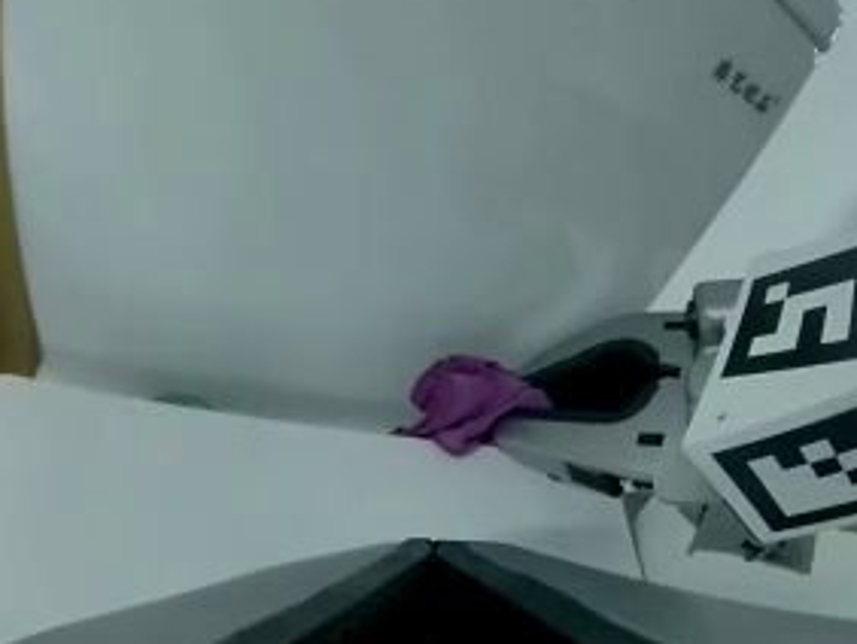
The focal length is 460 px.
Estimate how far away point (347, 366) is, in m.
0.253
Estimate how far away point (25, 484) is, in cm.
15.5
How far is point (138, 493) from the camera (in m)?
0.176
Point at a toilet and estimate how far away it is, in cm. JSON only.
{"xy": [366, 56], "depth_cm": 15.3}
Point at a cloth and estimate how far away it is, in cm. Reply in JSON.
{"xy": [472, 399], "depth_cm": 23.6}
